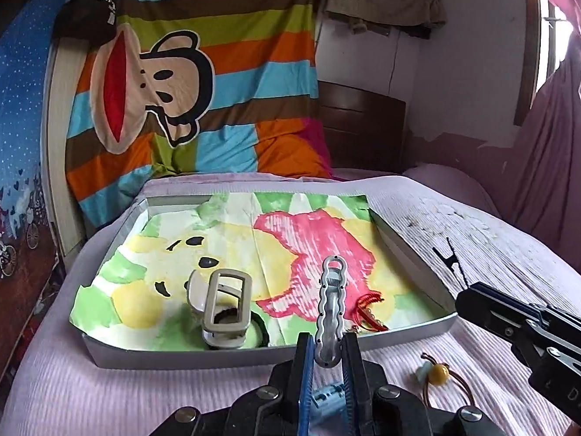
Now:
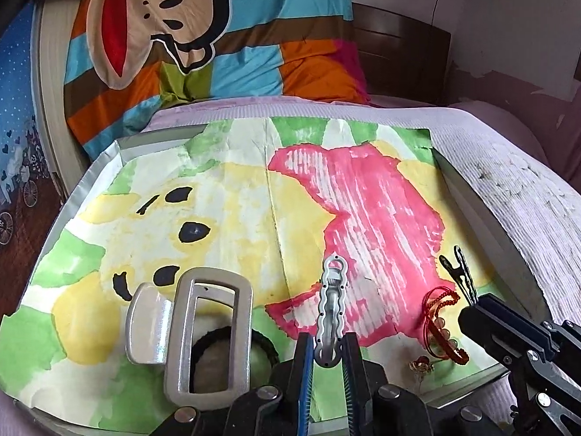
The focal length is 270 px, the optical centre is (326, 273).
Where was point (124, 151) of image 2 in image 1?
[150, 207]
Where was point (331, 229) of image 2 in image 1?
[295, 263]
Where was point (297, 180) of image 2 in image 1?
[273, 235]
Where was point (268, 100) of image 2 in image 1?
[246, 177]
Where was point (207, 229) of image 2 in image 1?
[217, 261]
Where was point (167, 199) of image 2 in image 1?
[187, 242]
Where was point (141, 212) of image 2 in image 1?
[169, 249]
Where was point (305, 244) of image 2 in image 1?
[279, 271]
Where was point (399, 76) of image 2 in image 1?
[360, 148]
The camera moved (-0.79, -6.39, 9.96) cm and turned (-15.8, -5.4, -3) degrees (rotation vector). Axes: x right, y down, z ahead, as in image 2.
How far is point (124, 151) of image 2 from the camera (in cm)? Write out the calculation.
In image 1: (150, 207)
Lens distortion: too large to triangulate
Depth by eye ≈ 18.5 cm
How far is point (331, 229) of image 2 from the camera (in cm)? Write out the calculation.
In image 1: (295, 263)
Lens distortion: small
Corrected for the turn = (295, 263) rotated by (15.8, 5.4, 3) degrees = (322, 185)
Shift in y = 185 - 229 = -44 px
Pixels from centre = 185 - 273 = -88 px
Depth = (focal length × move down - pixels from centre × move ahead) / shift = (270 × (-6.39) - (-88) × 9.96) / (-44) = (-1725.3 - (-876.48)) / (-44) = -848.82 / (-44) = 19.3 cm
